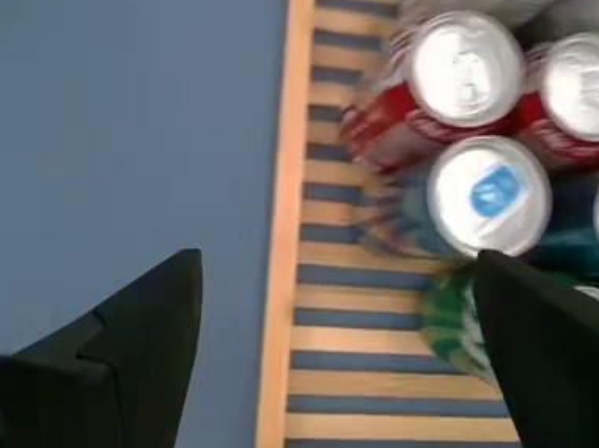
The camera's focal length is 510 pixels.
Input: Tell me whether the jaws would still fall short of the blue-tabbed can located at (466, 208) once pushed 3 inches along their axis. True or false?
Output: true
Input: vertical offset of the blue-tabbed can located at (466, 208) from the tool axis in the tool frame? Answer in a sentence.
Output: The up/down offset of the blue-tabbed can located at (466, 208) from the tool axis, in the gripper's frame, is 1.0 inches down.
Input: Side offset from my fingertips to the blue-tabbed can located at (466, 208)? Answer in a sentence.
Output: The horizontal offset in the image from the tool tip to the blue-tabbed can located at (466, 208) is 2.4 inches to the right.
